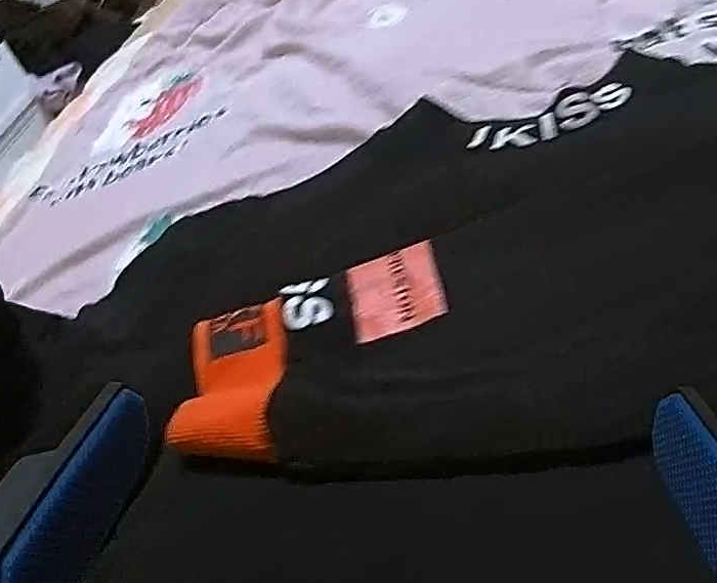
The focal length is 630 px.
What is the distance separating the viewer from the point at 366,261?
1.010 feet

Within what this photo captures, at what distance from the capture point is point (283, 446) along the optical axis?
0.809 feet

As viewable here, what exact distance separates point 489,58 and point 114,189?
0.341 m

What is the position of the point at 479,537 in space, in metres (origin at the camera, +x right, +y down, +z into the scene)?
(0.039, 0.082, 0.194)

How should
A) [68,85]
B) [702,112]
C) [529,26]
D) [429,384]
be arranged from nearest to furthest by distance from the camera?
[429,384] < [702,112] < [529,26] < [68,85]

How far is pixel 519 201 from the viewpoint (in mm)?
290

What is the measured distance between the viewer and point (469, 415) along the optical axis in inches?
8.57

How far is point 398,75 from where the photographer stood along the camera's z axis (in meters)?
0.430

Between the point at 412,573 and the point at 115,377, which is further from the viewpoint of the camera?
the point at 115,377

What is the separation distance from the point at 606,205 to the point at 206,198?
0.922 feet

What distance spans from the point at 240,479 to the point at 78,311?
0.227 metres

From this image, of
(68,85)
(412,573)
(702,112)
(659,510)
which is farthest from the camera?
(68,85)

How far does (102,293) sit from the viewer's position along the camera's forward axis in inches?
16.43

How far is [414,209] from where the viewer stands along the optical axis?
31.9 cm

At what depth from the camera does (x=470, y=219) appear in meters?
0.296

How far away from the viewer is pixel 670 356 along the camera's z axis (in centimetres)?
19.8

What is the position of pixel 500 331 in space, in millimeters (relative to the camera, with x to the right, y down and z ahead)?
(56, 16, 245)

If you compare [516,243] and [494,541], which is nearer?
[494,541]

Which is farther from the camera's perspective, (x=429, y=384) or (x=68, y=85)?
(x=68, y=85)

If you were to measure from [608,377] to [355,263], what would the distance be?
0.477ft

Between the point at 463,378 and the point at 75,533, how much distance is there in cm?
16.9

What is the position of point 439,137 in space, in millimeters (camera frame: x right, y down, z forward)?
(46, -87, 349)

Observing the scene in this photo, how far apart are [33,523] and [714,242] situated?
241mm
